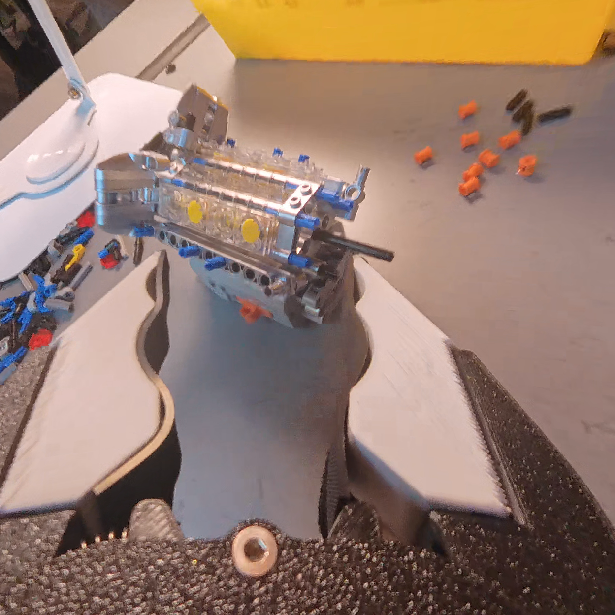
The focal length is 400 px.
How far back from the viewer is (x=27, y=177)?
1.046 feet

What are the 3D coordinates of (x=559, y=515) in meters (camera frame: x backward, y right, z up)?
(-0.066, 0.037, -0.032)

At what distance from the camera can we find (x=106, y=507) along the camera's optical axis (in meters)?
0.060

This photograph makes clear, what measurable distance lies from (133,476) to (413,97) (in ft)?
0.937

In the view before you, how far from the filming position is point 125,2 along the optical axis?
6.510ft

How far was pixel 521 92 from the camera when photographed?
0.804ft

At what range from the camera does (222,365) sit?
0.685 feet

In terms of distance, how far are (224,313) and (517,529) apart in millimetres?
181

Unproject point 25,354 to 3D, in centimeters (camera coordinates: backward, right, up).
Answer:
(-24.0, -18.8, -3.1)

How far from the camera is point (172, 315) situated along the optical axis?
0.231 meters

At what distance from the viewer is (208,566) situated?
0.050m

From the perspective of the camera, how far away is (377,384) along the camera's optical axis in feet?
0.280

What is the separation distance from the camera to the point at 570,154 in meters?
0.224

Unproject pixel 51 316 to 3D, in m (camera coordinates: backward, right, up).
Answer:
(-0.250, -0.177, -0.007)

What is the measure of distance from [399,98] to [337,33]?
0.068 metres
